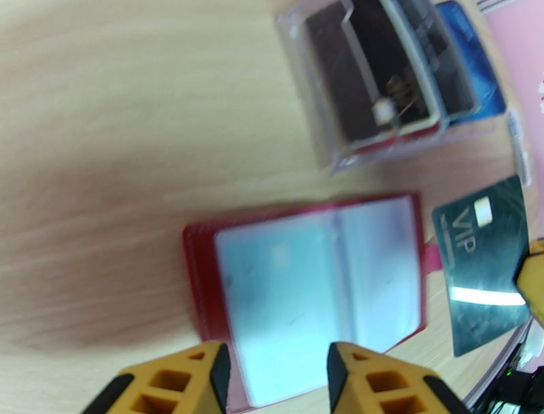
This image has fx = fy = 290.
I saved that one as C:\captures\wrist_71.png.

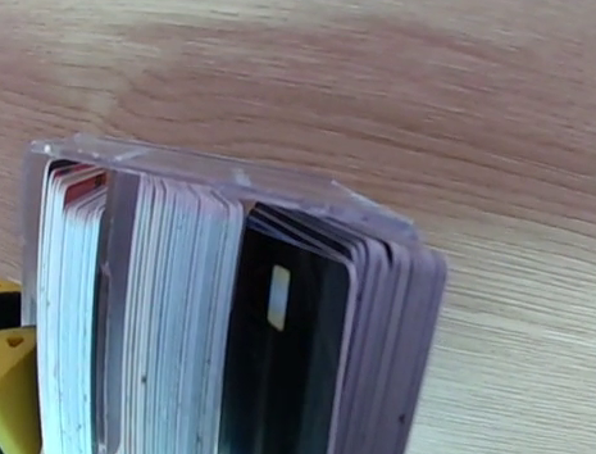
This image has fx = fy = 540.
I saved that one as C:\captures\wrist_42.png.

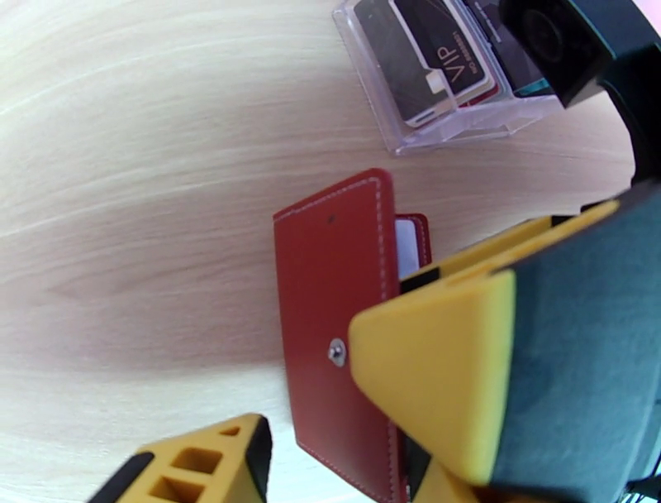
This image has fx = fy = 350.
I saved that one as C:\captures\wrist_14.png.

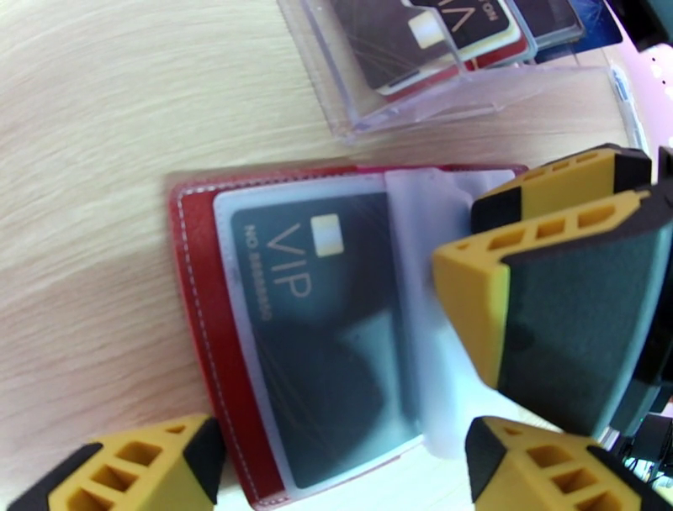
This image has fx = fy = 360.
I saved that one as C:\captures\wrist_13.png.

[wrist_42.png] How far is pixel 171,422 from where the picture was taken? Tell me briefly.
Maybe 10.0 centimetres.
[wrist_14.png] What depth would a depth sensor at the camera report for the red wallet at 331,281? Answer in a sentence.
That's 10.9 centimetres.
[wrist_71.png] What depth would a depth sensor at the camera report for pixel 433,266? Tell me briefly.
Approximately 18.6 centimetres.
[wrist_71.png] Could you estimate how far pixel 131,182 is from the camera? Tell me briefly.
11.7 centimetres from the camera.
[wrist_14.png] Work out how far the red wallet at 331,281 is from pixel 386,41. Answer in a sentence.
It comes to 14.0 centimetres.
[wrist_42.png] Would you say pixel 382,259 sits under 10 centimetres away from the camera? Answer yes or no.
Yes
